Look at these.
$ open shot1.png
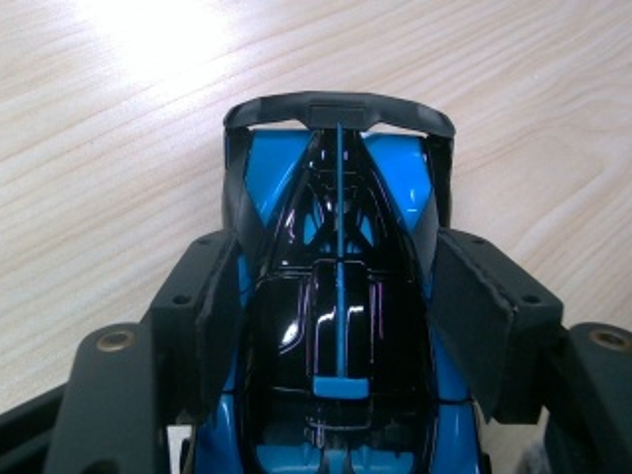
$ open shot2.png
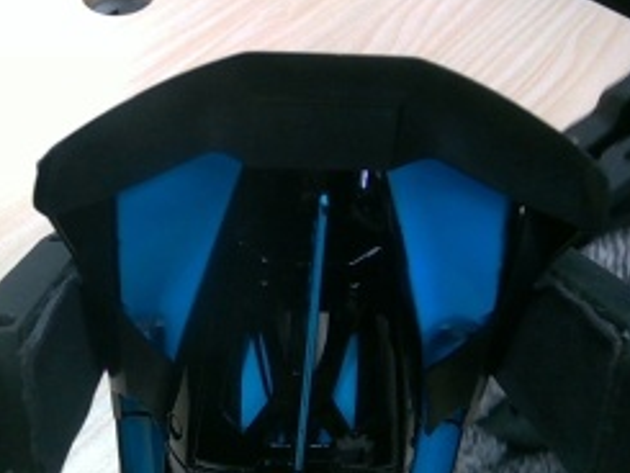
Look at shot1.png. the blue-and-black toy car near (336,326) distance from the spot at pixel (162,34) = 17.2 cm
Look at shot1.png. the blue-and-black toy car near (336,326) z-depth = 8.4 cm
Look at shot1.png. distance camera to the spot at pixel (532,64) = 19.7 cm
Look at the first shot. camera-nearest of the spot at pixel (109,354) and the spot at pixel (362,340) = the spot at pixel (109,354)
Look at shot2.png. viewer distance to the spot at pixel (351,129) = 6.4 cm
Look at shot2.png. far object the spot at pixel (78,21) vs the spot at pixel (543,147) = the spot at pixel (78,21)
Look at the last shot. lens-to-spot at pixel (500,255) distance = 7.9 cm
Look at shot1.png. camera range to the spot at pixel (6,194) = 14.5 cm
